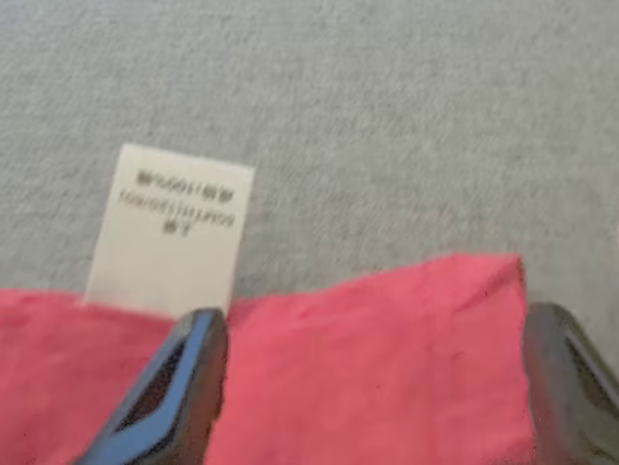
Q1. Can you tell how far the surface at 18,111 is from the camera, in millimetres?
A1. 202 millimetres

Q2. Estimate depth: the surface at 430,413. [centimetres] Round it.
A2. 12 centimetres

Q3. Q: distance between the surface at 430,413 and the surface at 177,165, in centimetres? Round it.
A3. 7 centimetres

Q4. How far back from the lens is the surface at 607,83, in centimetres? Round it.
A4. 19 centimetres

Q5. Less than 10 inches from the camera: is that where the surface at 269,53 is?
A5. Yes

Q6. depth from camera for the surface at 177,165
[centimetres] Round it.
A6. 15 centimetres

